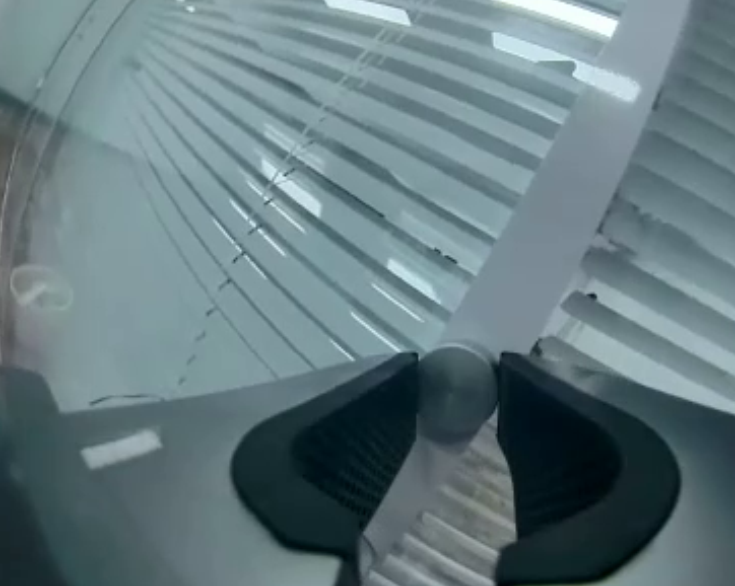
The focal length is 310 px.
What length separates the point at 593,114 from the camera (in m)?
0.088

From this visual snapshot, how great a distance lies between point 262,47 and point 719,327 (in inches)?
15.22

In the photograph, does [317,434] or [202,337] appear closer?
[317,434]

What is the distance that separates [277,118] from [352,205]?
0.108 m

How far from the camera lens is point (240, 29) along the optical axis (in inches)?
10.33

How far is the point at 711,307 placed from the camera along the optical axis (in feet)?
0.251

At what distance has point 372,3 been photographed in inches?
7.08

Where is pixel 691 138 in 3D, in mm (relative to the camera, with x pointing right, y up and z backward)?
(142, 63, -75)

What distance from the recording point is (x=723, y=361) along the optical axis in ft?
0.241

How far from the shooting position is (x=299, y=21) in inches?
8.60

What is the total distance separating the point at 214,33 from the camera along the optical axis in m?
0.290

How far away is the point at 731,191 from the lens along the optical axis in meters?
0.067

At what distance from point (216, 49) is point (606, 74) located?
38.5 centimetres

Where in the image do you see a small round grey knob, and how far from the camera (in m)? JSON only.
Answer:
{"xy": [459, 384], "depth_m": 0.118}

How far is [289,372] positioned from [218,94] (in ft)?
0.856

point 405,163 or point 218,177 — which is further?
point 218,177

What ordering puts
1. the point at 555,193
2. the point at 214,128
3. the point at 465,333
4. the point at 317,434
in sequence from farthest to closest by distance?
1. the point at 214,128
2. the point at 465,333
3. the point at 555,193
4. the point at 317,434

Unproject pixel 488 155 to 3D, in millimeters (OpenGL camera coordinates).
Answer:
(58, 68, -134)
